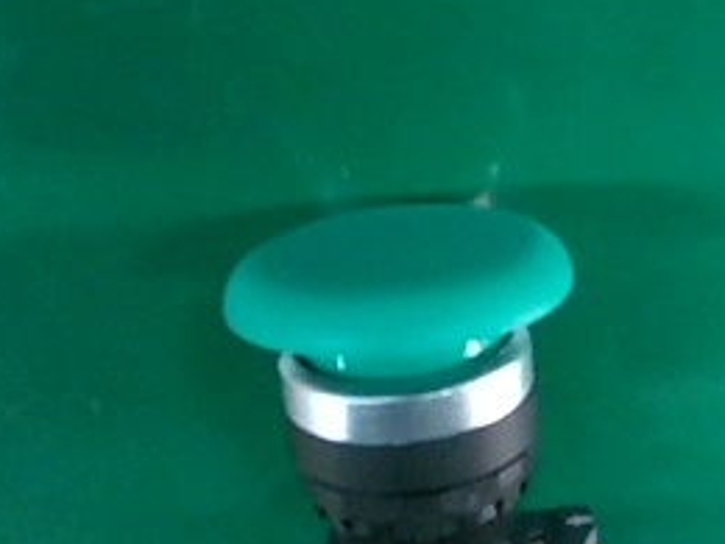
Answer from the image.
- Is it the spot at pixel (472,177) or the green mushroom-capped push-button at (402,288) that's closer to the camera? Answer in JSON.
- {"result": "green mushroom-capped push-button at (402,288)"}
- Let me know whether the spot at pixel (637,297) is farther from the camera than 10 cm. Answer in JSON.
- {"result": true}
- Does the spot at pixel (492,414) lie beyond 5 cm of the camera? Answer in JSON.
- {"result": true}
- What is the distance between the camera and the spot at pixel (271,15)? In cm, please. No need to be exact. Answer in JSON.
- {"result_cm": 14}
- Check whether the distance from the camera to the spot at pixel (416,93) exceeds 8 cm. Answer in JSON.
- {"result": true}
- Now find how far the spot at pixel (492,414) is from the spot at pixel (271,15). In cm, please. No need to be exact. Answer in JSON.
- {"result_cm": 6}
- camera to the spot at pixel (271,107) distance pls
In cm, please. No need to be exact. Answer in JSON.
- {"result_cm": 15}
